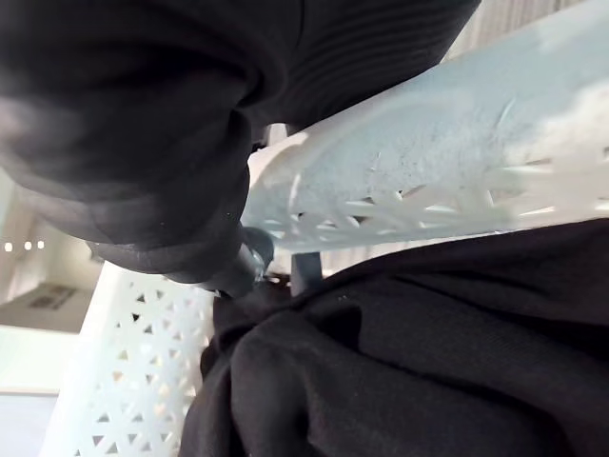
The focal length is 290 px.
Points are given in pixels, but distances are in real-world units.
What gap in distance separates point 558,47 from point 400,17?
0.03 metres

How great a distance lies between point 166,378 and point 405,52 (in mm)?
199

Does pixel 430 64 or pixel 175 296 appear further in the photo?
pixel 175 296

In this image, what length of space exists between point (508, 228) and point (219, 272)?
87 millimetres

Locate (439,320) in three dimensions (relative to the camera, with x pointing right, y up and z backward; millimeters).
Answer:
(43, -24, -88)

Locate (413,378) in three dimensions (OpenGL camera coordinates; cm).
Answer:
(3.4, -3.9, -8.2)

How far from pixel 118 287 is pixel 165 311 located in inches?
1.24

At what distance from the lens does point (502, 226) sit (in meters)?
0.08

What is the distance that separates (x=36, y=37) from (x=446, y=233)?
9.8cm

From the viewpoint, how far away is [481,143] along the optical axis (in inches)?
2.71

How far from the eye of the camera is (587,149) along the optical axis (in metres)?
0.06

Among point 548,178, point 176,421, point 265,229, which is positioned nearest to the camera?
point 548,178

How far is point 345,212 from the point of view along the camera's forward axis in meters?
0.10

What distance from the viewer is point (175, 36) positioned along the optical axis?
38 millimetres

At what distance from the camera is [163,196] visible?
0.06 meters

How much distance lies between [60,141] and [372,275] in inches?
3.72

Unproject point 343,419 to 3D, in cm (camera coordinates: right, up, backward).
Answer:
(1.3, -5.1, -8.2)

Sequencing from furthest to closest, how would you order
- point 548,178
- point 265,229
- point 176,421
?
1. point 176,421
2. point 265,229
3. point 548,178

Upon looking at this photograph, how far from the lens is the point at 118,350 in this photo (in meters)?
0.16

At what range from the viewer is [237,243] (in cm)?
8.6

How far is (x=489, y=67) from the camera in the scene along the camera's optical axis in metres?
0.06

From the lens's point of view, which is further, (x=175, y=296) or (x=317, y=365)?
(x=175, y=296)

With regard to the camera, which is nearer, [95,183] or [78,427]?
[95,183]
